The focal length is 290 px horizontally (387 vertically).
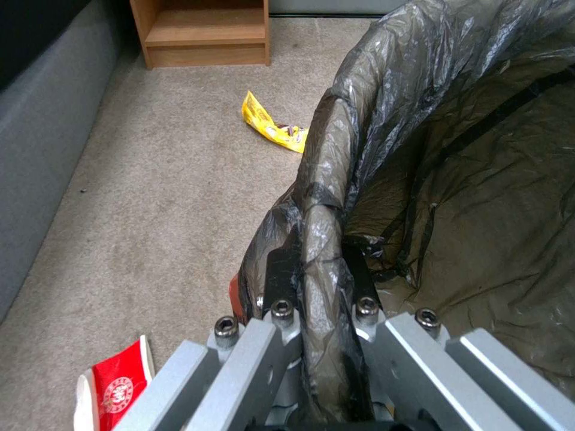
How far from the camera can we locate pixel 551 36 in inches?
5.91

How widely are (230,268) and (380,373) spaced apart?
0.436 metres

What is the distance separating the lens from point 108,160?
0.645 metres

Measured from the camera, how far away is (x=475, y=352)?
0.261 ft

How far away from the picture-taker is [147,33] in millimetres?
837

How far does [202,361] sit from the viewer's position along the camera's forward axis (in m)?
0.085

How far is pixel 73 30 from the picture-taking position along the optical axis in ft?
2.105

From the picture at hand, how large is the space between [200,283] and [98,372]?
0.166 metres

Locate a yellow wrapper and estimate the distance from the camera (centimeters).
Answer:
(274, 124), 68.2 centimeters

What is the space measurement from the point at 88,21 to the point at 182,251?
53.3cm

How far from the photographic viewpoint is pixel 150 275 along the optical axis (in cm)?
49.8

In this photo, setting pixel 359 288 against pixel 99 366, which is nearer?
pixel 359 288

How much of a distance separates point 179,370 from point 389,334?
6.1 cm

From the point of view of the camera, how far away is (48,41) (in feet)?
1.841

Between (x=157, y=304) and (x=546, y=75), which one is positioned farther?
(x=157, y=304)

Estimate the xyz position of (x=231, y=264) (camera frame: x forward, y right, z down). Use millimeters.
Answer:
(512, -97, 64)

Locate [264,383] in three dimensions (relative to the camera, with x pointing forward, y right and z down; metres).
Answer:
(0.085, -0.007, 0.036)

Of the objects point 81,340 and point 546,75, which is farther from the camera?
point 81,340
